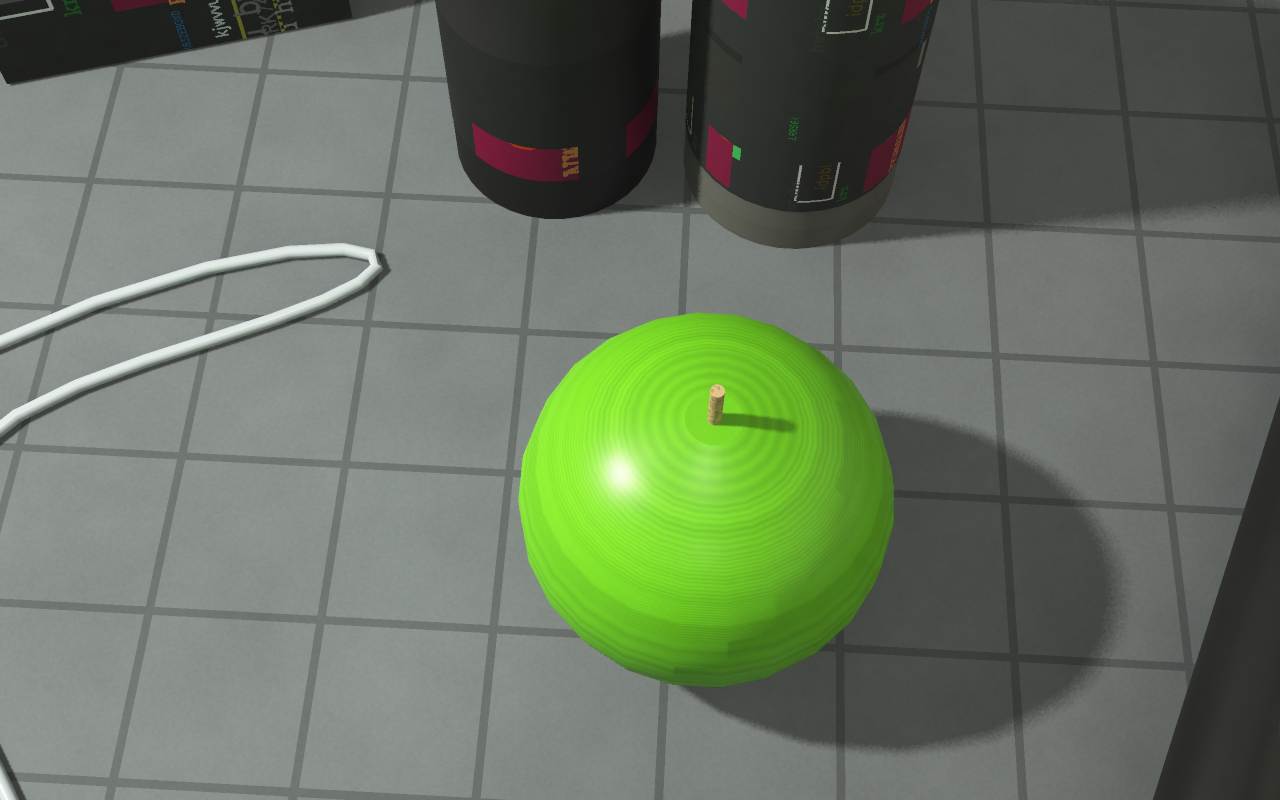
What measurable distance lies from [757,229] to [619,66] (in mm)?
55

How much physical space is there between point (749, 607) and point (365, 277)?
0.448 feet

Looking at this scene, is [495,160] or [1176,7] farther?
[1176,7]

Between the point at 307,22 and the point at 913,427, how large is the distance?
18.3 cm

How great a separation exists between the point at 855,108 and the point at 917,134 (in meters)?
0.064

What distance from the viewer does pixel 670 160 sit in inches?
15.06

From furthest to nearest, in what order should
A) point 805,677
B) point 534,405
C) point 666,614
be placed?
1. point 534,405
2. point 805,677
3. point 666,614

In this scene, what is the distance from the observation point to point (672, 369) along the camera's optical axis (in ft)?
0.923

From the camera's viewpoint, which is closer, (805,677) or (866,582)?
(866,582)

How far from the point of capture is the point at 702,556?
0.270 m

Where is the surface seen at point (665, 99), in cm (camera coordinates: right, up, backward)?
(0.6, 7.4, -39.1)

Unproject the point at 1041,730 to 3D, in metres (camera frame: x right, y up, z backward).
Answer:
(0.080, -0.066, -0.317)

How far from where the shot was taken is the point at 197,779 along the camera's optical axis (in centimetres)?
31.0

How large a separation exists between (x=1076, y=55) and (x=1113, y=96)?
0.015m

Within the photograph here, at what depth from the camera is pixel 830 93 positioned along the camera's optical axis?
321 millimetres

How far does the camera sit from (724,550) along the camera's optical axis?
27.0 centimetres

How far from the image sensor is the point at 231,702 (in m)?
0.318

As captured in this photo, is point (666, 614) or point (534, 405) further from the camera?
point (534, 405)

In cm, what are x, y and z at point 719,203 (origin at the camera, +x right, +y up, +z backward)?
(1.8, 4.6, -36.7)

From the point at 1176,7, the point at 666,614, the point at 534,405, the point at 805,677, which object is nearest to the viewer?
the point at 666,614

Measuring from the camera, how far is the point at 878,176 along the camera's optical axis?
0.358 meters

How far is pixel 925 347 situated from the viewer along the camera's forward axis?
14.11 inches
